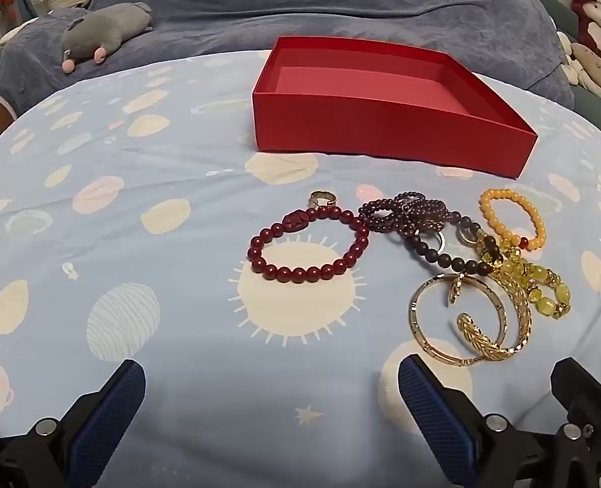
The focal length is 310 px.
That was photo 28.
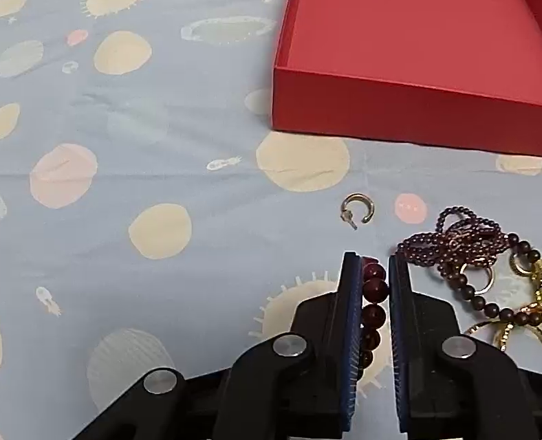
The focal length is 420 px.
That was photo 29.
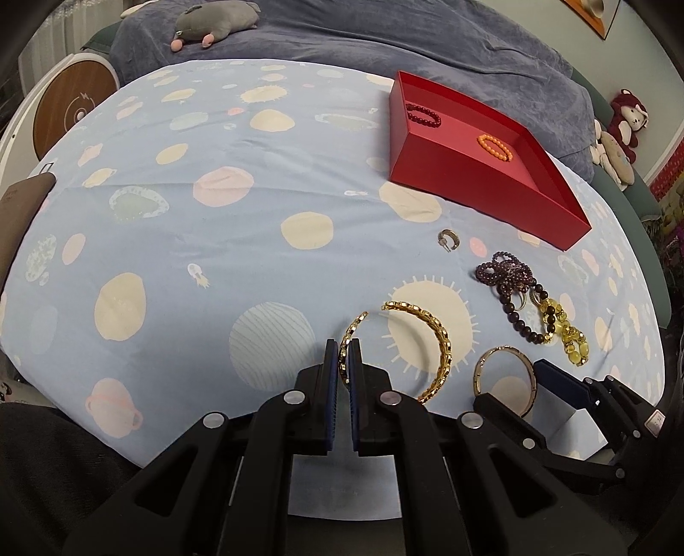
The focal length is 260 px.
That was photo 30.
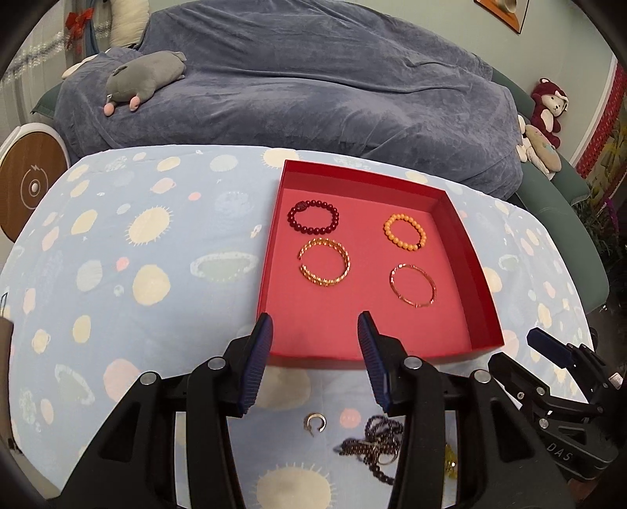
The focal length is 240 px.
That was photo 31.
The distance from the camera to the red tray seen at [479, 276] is 0.236 metres.
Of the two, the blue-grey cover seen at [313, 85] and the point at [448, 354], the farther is the blue-grey cover seen at [313, 85].
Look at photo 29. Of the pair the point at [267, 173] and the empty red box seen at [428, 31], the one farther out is the empty red box seen at [428, 31].
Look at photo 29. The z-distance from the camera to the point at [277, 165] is 0.243 metres.
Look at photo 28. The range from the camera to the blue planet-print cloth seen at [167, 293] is 0.157 metres.
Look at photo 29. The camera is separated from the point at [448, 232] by 0.207 metres.
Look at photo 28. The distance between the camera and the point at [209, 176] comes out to 0.223 metres.
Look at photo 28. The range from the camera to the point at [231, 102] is 0.313 metres.
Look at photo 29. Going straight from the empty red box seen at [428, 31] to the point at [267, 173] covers 0.193 metres.
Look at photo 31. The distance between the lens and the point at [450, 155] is 0.802 metres.
